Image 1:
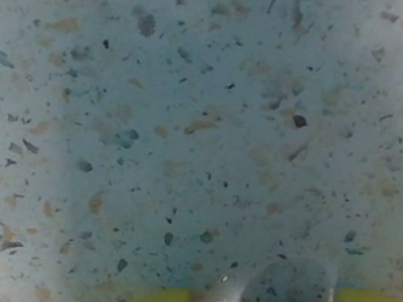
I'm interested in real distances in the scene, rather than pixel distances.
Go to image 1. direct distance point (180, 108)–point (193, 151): 0.3 inches
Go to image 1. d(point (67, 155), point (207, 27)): 1.2 inches
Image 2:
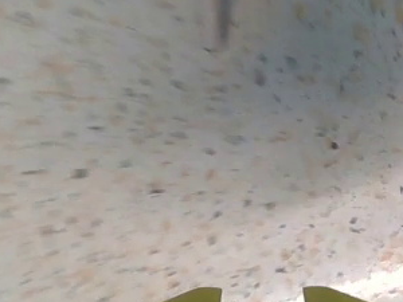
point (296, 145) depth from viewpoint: 5.7 inches
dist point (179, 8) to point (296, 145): 2.0 inches
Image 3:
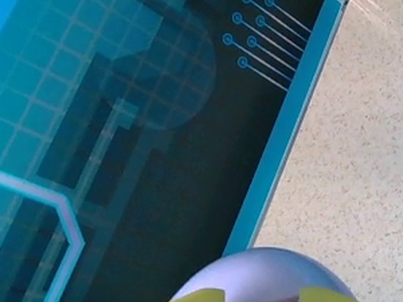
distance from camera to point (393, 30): 27.1 inches
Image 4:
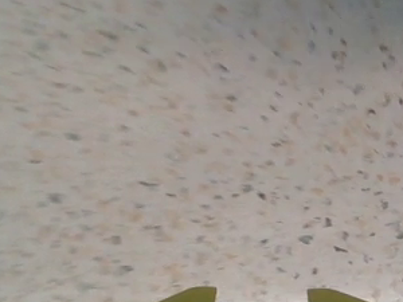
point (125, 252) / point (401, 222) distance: 4.0 inches
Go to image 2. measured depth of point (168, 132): 6.1 inches
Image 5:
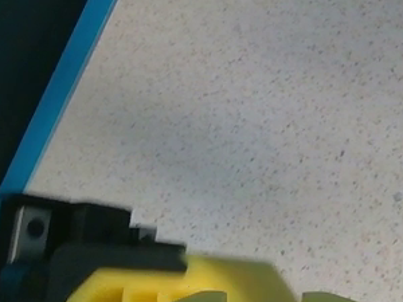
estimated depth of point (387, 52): 18.0 inches
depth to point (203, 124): 22.5 inches
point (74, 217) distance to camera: 7.0 inches
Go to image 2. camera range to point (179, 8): 5.7 inches
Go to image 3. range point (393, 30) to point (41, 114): 18.6 inches
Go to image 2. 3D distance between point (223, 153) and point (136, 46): 1.5 inches
